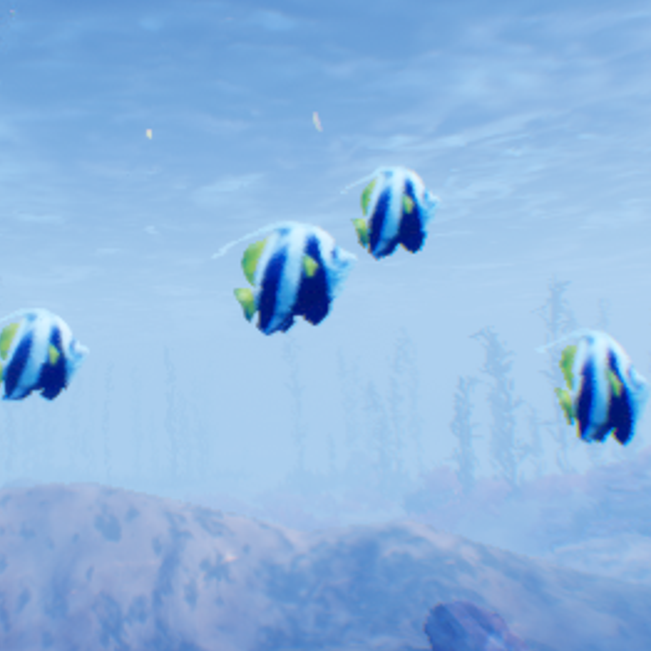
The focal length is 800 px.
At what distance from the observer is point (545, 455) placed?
199ft

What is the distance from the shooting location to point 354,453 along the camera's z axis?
44.0 m

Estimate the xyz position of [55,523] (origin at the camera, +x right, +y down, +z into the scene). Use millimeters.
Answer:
(-3899, 2830, 11032)

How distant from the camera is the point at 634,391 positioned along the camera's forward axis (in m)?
4.38

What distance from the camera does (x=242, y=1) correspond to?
16178mm

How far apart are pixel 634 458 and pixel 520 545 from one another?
14.9ft

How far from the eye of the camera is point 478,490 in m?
27.0

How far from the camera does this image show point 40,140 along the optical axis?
23023mm

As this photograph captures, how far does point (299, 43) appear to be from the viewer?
1852cm

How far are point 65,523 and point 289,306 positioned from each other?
814 centimetres

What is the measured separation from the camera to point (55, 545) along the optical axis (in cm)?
1076

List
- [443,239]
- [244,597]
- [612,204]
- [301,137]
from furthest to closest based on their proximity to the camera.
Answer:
1. [443,239]
2. [612,204]
3. [301,137]
4. [244,597]

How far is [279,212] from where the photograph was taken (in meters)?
35.3

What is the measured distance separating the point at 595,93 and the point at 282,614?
61.5 feet

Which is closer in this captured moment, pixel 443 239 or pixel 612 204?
pixel 612 204

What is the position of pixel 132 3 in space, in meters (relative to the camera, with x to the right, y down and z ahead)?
(-3.99, -6.67, 15.64)

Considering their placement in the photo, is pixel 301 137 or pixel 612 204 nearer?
pixel 301 137

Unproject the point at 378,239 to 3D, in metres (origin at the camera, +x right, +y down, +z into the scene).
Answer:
(0.25, -0.47, 4.37)

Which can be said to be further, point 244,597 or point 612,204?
point 612,204

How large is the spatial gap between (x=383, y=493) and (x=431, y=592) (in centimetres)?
2713

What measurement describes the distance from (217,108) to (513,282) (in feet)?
149

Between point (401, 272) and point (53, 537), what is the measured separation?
45902 millimetres

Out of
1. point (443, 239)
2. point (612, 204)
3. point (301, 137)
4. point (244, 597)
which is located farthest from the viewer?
point (443, 239)
